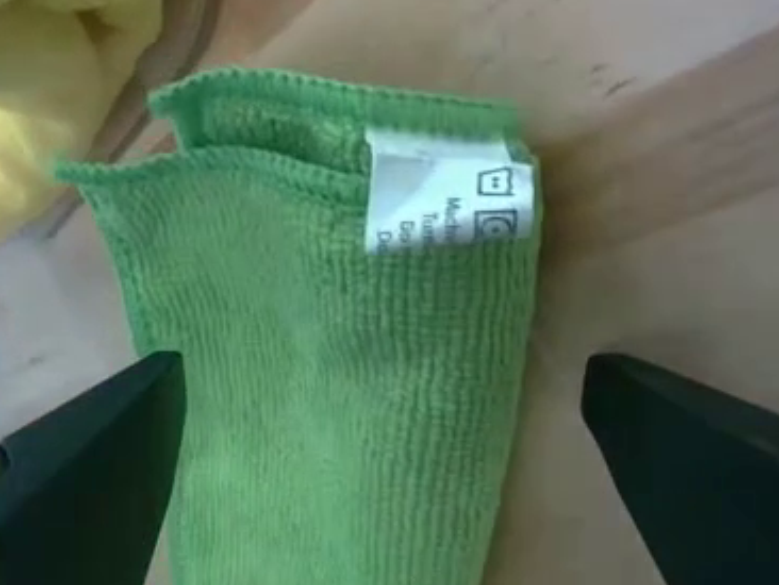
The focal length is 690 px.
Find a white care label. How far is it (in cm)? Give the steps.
Location: (443, 196)
Endpoints: (370, 190), (536, 193)
Size in the image = sqrt((536 - 370)**2 + (193 - 190)**2) = 166 px
Physical size ~ 2.4 cm
Depth = focal length * physical size / size in the image = 690 * 2.4 / 166 = 10.0 cm
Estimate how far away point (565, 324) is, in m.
0.108
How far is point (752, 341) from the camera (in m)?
0.092
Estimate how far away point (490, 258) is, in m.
0.104
